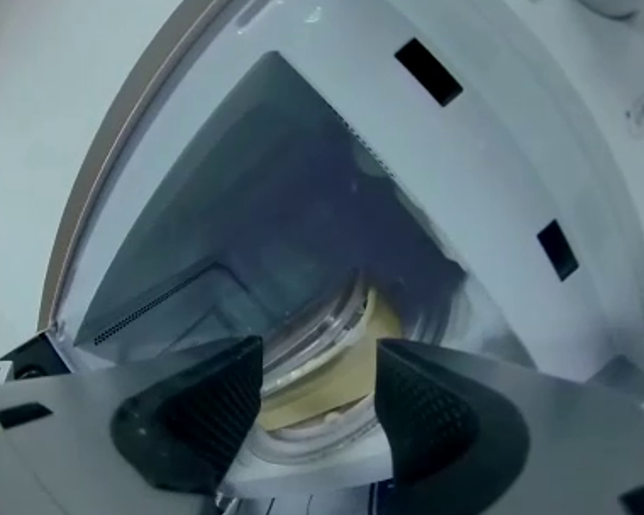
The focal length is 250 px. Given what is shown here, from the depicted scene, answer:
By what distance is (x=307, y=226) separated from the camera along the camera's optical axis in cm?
37.7

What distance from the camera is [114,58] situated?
0.357 metres

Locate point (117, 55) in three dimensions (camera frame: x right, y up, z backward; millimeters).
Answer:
(-451, 427, -354)

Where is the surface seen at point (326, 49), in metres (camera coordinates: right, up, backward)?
(0.002, 0.068, -0.068)

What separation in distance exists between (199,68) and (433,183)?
97mm

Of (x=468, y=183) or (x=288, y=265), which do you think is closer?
(x=468, y=183)

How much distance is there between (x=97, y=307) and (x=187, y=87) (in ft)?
0.568

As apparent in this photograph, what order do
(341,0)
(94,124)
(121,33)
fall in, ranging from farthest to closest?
(94,124) > (121,33) > (341,0)

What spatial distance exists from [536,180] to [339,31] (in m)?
0.083

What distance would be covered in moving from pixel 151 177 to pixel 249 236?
0.300 m

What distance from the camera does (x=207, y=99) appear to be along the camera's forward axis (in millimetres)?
80

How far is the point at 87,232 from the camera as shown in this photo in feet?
0.380

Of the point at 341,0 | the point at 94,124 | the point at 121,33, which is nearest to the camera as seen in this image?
the point at 341,0

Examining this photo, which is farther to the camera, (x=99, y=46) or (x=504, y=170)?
(x=99, y=46)

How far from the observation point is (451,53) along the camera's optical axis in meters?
0.058

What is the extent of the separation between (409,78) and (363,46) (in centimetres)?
1.9

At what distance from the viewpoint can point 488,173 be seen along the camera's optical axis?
0.237 feet

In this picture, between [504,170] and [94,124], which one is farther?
[94,124]

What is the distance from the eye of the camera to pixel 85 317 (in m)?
0.150

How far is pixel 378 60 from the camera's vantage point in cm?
6.6

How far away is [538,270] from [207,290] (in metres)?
0.380

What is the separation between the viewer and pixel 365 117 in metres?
0.074

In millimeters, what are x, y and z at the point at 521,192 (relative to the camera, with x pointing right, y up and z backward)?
(67, 20, -72)
